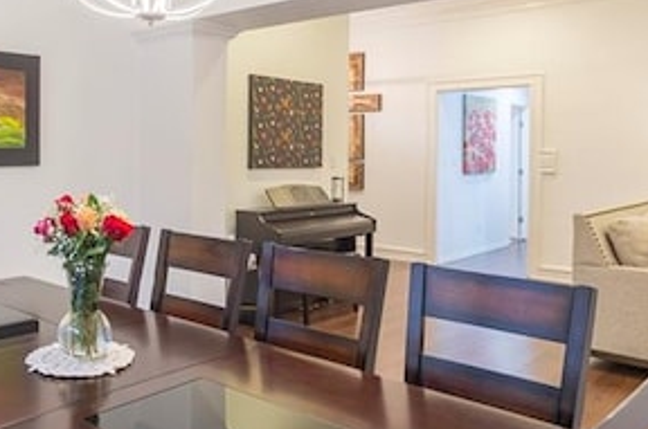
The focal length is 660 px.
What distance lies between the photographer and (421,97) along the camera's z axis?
790 cm

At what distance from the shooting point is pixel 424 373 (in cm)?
195

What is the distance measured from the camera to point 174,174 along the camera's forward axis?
4127 mm

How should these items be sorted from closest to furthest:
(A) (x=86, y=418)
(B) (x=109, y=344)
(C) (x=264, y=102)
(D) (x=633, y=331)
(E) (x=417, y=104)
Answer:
(A) (x=86, y=418) < (B) (x=109, y=344) < (D) (x=633, y=331) < (C) (x=264, y=102) < (E) (x=417, y=104)

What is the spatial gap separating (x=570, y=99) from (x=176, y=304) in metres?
5.66

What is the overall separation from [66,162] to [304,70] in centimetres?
263

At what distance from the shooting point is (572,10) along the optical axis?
7.00 metres

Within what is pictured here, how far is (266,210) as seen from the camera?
5.17 meters

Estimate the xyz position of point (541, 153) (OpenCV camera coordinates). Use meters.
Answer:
(2.10, -0.65, 7.24)

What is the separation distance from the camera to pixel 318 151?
19.8ft

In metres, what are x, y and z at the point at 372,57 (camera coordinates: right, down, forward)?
(0.54, -1.94, 8.22)

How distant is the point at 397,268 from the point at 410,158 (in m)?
1.29

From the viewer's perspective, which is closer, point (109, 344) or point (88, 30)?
point (109, 344)

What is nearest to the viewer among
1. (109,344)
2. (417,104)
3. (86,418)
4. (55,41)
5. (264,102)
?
(86,418)

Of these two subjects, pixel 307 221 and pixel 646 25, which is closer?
pixel 307 221

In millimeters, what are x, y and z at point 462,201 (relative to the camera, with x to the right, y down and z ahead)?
(1600, -198, 8609)

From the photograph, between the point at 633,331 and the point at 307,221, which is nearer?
the point at 633,331

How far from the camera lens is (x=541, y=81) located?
721 centimetres

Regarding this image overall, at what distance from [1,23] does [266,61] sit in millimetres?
2423

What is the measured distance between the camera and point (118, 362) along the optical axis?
1.77 meters

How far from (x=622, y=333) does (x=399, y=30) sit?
184 inches

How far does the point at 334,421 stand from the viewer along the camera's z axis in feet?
5.02

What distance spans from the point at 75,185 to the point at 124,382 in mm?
2517
